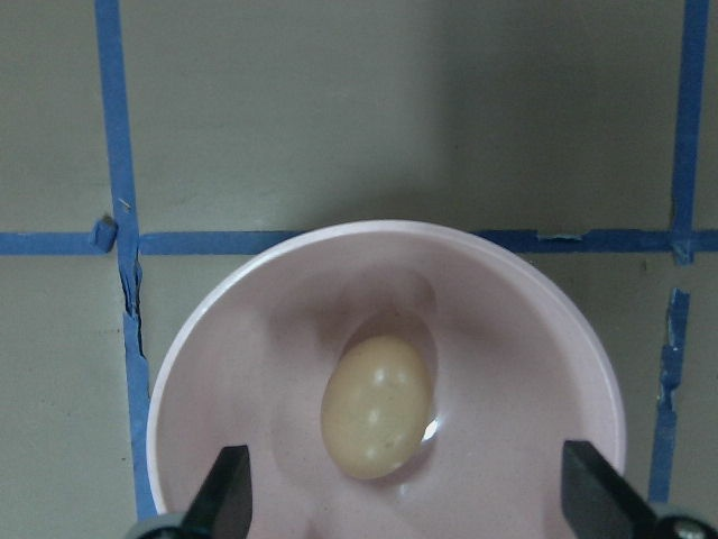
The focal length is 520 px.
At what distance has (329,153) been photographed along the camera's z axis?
215 millimetres

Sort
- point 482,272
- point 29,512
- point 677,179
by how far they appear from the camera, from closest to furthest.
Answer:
1. point 482,272
2. point 677,179
3. point 29,512

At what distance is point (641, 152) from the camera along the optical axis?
0.21 meters

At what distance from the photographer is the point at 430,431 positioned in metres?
0.23

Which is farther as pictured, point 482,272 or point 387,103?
point 387,103

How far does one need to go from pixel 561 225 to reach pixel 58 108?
214 mm

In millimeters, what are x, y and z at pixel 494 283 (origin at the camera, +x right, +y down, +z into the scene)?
(44, 5, 177)

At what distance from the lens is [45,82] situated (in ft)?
0.69

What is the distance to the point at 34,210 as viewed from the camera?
0.717 ft

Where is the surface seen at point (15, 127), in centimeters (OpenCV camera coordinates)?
(-14.4, -5.8, 21.3)

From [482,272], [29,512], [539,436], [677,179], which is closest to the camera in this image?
[482,272]

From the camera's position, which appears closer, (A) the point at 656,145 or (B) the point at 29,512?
(A) the point at 656,145

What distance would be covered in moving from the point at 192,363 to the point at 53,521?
0.14 meters

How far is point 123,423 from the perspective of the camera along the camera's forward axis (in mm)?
234

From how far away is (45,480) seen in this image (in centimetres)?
23.9

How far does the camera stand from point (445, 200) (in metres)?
0.22

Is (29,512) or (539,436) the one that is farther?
(29,512)

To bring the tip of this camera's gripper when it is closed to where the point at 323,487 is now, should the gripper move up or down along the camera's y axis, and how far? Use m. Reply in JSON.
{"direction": "down", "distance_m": 0.036}

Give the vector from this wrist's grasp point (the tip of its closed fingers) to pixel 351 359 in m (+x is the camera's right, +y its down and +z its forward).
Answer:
(-0.017, -0.022, 0.045)

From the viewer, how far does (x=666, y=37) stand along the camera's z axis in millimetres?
208

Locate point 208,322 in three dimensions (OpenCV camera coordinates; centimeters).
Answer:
(-5.0, 1.7, 16.5)

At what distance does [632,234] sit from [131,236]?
0.21m

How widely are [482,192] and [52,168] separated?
180 millimetres

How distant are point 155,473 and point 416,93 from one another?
0.17 metres

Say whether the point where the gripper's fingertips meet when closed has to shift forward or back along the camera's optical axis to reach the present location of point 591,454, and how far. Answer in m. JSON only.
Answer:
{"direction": "back", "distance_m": 0.026}

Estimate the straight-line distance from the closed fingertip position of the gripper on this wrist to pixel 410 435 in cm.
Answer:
3.6

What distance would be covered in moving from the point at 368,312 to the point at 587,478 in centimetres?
11.1
